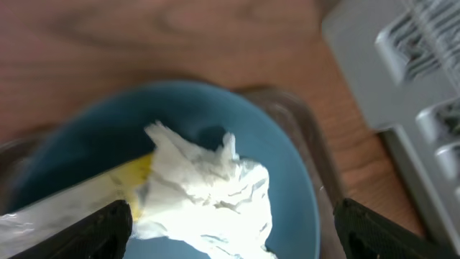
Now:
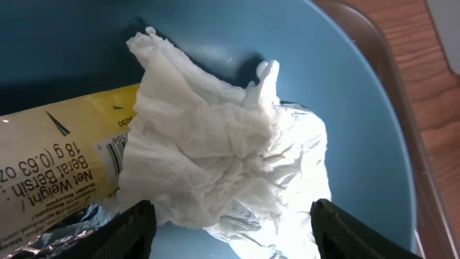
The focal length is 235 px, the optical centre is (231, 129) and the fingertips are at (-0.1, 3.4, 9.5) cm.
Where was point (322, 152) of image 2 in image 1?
[266, 189]
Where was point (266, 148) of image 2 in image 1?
[229, 188]
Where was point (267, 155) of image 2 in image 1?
[231, 193]
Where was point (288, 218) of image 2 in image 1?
[246, 234]
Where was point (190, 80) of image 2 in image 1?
[181, 149]
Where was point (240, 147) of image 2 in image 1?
[212, 188]
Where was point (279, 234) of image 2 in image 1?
[241, 246]
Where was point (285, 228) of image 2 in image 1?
[244, 241]
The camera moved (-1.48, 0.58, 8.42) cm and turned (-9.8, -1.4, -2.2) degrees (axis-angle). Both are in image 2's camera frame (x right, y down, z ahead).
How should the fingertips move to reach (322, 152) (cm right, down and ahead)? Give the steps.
In image 1: (266, 189)
Lens distortion: small
Without the rotation = (266, 189) rotated by (9.8, 1.4, 2.2) degrees = (269, 149)
Disparity in x = 269 - 322 = -53 px
Pixels from centre = 269 - 231 = 38 px
Depth = (focal length * move right - pixels from centre * move ahead) / disparity = (235 * (-1.48) - 38 * 8.42) / (-53) = (-347.8 - 319.96) / (-53) = -667.76 / (-53) = 12.6 cm
Right of the camera = (x - centre x) * depth / focal length = (322 - 231) * 12.6 / 235 = 4.9 cm
Down from the camera = (y - centre y) * depth / focal length = (152 - 129) * 12.6 / 235 = 1.2 cm
From the fingertips = (right, down, depth) - fingertips = (4.9, 1.2, 12.6) - (-0.1, 3.4, 9.5) = (5.0, -2.2, 3.1) cm
Would the fingertips close on that exact spot? no
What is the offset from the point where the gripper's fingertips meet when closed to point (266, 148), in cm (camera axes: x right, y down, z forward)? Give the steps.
In image 1: (229, 188)
Lens distortion: small
Without the rotation = (229, 188) rotated by (9.8, 1.4, 2.2) degrees = (233, 147)
Disparity in x = 233 - 266 = -33 px
Pixels from centre = 233 - 231 = 2 px
Depth = (focal length * move right - pixels from centre * move ahead) / disparity = (235 * (-1.48) - 2 * 8.42) / (-33) = (-347.8 - 16.84) / (-33) = -364.64 / (-33) = 11.0 cm
Right of the camera = (x - centre x) * depth / focal length = (266 - 231) * 11.0 / 235 = 1.6 cm
Down from the camera = (y - centre y) * depth / focal length = (148 - 129) * 11.0 / 235 = 0.9 cm
From the fingertips = (right, down, depth) - fingertips = (1.6, 0.9, 11.0) - (-0.1, 3.4, 9.5) = (1.7, -2.5, 1.5) cm
Would the fingertips close on that exact spot? no
